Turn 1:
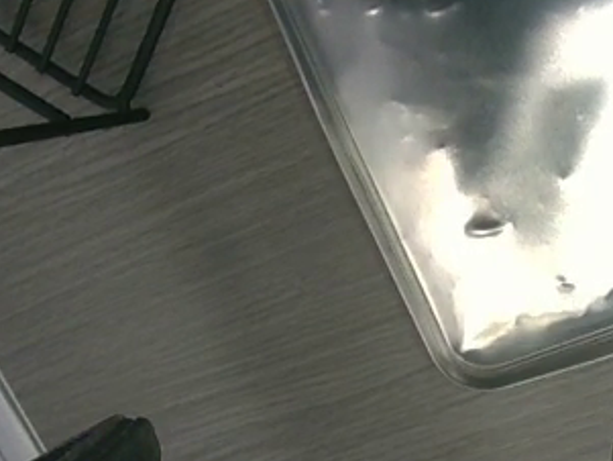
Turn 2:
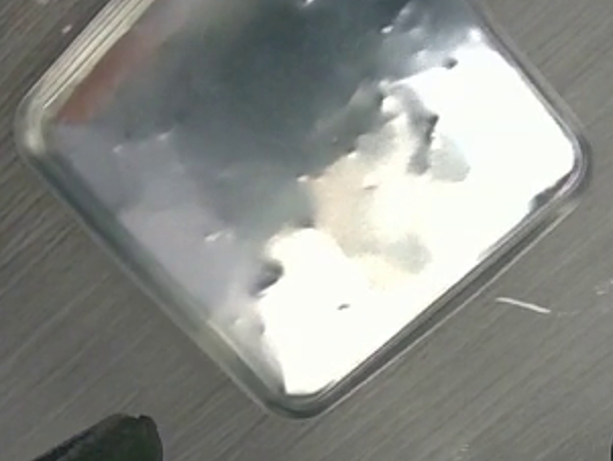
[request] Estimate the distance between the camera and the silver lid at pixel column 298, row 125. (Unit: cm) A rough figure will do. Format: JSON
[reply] {"result_cm": 35}
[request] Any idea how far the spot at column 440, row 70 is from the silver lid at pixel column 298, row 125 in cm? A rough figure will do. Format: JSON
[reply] {"result_cm": 6}
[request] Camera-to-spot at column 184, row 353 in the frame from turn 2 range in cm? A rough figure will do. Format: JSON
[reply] {"result_cm": 37}
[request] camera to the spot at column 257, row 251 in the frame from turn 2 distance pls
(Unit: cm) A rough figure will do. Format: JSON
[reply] {"result_cm": 36}
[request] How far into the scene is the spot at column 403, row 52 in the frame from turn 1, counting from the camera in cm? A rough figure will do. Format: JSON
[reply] {"result_cm": 29}
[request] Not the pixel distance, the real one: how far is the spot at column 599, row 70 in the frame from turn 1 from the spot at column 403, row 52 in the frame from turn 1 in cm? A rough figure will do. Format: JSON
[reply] {"result_cm": 7}
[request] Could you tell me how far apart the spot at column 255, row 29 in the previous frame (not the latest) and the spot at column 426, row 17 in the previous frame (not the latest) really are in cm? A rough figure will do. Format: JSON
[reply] {"result_cm": 6}
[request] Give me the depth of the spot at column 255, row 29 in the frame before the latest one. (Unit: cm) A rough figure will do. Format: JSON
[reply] {"result_cm": 31}
